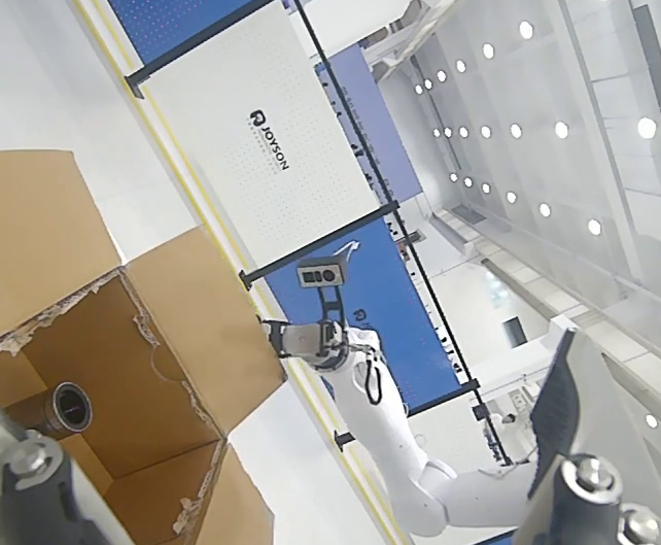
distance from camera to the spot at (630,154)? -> 5.48 metres
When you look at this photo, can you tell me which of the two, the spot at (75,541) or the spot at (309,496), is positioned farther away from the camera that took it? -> the spot at (309,496)
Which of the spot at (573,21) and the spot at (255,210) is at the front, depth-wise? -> the spot at (255,210)
